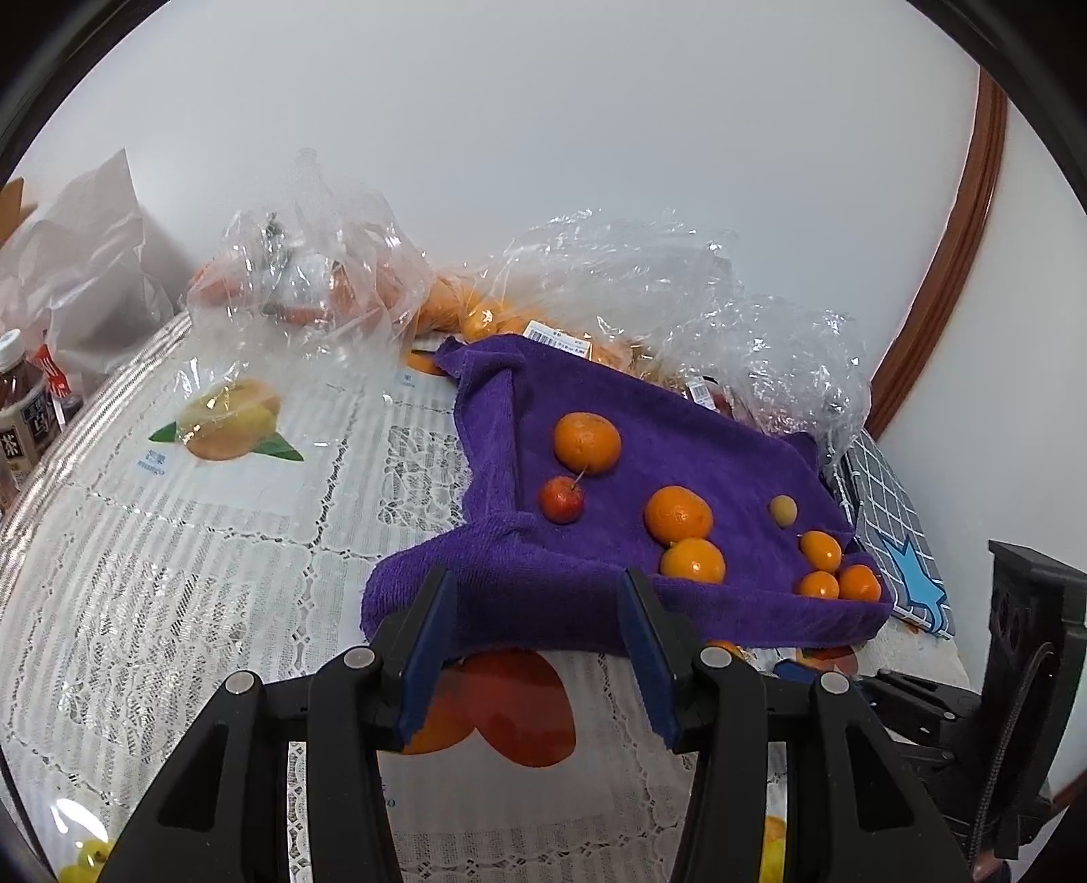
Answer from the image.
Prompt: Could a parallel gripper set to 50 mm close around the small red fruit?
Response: Yes

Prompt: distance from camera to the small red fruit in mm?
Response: 207 mm

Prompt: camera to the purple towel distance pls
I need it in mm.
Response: 145 mm

